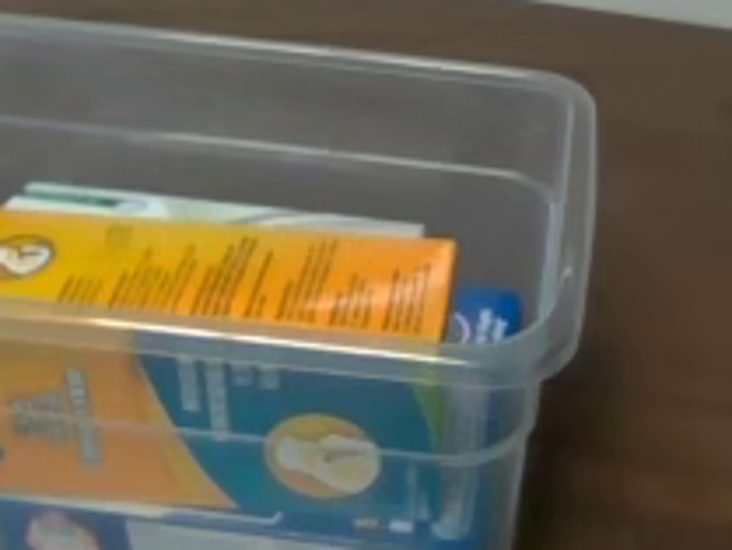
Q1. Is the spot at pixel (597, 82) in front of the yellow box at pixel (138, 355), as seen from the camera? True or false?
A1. false

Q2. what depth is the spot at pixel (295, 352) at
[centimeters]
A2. 23.7 centimeters

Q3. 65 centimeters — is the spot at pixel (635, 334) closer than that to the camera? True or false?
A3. true

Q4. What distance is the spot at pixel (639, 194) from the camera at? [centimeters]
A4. 45.2 centimeters

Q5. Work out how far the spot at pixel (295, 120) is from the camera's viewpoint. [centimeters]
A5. 34.3 centimeters

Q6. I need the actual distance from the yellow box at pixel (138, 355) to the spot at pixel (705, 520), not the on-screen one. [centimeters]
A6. 16.7 centimeters

